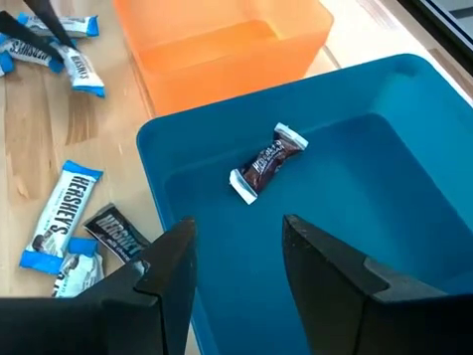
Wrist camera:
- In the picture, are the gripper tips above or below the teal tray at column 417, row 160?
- Below.
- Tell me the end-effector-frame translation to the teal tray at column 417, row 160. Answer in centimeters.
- Right by 17.7 centimeters, then down by 3.6 centimeters, then forward by 19.3 centimeters.
